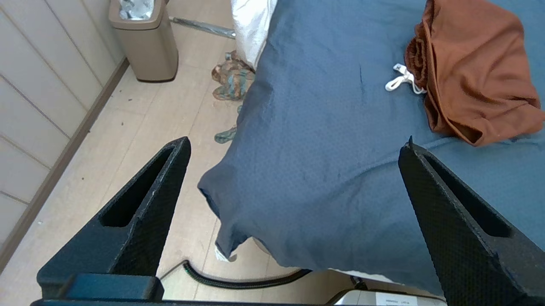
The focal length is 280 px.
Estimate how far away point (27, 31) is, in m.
0.588
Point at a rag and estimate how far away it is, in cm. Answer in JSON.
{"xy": [233, 80], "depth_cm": 113.8}
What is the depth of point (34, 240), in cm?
76.1
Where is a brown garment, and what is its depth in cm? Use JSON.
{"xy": [472, 72], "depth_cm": 44.7}
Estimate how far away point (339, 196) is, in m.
0.402
